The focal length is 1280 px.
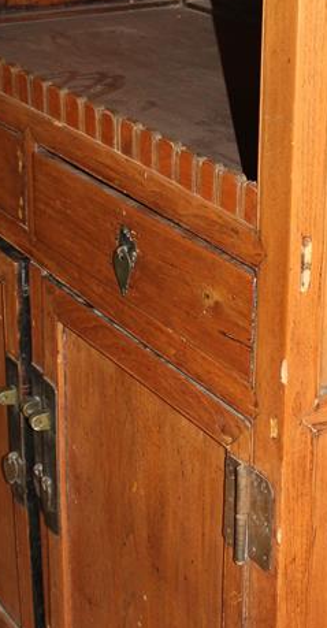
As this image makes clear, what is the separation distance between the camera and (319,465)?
139cm

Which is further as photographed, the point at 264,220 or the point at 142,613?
the point at 142,613

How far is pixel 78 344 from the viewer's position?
1803 millimetres

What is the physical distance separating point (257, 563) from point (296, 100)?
541 millimetres

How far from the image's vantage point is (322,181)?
1.24 m

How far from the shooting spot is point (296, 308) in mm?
1282

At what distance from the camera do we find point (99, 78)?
1765 millimetres

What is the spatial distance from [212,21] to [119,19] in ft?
0.51

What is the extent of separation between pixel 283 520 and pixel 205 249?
31cm

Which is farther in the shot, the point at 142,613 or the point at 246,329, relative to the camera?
the point at 142,613

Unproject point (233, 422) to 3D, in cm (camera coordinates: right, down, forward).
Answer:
(8, 12, 143)

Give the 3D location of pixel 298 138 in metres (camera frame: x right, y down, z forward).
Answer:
(0.13, -0.16, 1.21)

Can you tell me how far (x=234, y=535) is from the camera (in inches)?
57.3

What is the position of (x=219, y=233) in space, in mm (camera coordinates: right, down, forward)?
(60, -86, 1369)

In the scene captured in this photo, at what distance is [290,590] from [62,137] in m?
0.66

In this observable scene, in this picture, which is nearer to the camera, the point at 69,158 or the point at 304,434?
the point at 304,434

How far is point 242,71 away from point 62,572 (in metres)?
0.81

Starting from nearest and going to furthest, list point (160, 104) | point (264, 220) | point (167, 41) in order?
point (264, 220)
point (160, 104)
point (167, 41)

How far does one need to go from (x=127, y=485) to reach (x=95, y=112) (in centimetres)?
50

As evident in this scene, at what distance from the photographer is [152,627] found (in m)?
1.75

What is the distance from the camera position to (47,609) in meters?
2.07

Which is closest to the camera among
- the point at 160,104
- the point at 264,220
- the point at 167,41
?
the point at 264,220

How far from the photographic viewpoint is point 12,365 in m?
1.97
